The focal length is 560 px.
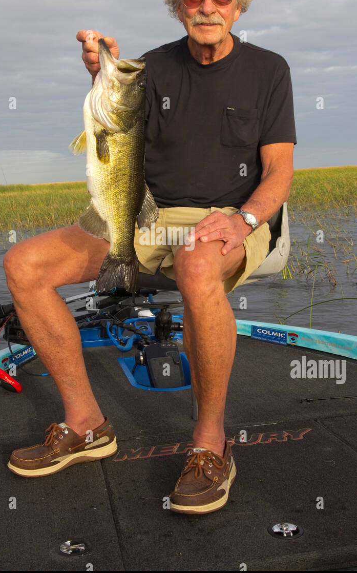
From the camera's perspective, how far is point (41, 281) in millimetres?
2875

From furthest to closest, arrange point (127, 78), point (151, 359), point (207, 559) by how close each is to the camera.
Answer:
point (151, 359)
point (127, 78)
point (207, 559)

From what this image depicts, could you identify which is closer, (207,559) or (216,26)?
(207,559)

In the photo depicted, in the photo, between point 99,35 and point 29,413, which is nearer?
point 99,35

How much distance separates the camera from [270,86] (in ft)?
10.4

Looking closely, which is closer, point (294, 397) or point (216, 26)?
point (216, 26)

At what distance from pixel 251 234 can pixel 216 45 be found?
1109 millimetres

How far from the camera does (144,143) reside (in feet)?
9.70

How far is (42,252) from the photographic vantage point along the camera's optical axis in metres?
2.88

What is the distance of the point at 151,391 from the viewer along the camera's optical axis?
3.95m

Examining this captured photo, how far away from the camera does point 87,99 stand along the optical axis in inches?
104

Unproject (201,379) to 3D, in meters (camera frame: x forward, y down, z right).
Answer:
(2.63, 0.43, 0.11)

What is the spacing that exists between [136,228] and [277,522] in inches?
64.7

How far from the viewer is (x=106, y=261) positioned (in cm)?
288

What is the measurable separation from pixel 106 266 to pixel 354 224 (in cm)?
1218

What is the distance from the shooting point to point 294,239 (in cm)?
1183

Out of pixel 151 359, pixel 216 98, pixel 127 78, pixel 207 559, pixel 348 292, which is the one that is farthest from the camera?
pixel 348 292

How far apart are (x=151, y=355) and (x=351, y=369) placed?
145 centimetres

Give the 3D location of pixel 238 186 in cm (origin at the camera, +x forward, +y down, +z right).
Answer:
(320, -57, 34)

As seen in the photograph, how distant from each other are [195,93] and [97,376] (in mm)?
2220

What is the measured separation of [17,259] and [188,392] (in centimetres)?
165

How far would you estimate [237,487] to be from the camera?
2.72 metres
